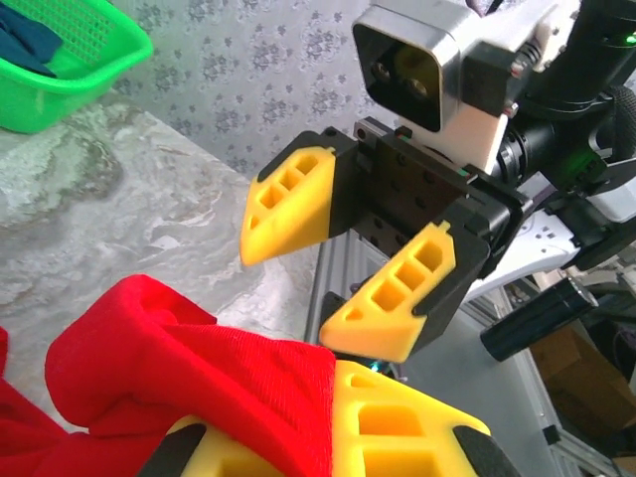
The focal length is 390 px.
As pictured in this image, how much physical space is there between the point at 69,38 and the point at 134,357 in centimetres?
64.6

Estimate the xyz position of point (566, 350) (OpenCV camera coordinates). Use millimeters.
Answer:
(1578, 719, 2494)

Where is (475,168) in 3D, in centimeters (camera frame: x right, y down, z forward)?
(7.0, -3.2, 17.7)

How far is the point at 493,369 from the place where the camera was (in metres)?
0.746

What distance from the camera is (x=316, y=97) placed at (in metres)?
0.636

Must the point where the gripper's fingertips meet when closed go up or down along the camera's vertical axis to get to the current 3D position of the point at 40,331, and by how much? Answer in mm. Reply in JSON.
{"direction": "down", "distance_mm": 39}

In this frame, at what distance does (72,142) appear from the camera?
463mm

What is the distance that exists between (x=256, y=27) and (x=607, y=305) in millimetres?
3881

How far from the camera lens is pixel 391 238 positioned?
21.3 centimetres

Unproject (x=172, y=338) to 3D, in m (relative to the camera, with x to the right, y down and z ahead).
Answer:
(-0.030, 0.020, 0.078)

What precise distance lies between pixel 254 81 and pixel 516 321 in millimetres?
642

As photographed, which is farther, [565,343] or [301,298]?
[565,343]

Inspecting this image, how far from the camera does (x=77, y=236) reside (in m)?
0.387

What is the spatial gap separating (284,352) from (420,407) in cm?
2.7

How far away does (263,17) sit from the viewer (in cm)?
57.8

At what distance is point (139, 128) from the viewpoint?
560 mm

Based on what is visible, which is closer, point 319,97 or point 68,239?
point 68,239

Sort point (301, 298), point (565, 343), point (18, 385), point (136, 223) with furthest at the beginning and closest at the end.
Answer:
1. point (565, 343)
2. point (301, 298)
3. point (136, 223)
4. point (18, 385)

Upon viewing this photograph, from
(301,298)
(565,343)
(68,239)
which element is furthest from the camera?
(565,343)

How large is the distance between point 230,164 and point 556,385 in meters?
2.675

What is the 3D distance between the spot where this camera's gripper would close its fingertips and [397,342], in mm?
60

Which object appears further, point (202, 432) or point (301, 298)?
point (301, 298)

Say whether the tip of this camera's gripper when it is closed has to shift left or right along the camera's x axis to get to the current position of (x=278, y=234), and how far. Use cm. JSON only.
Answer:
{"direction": "left", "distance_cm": 2.2}

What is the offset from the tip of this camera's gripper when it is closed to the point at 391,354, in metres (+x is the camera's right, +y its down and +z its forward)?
(0.025, 0.010, 0.059)

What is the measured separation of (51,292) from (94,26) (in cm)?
40.9

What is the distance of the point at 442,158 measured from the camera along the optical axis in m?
0.187

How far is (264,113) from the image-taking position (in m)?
0.658
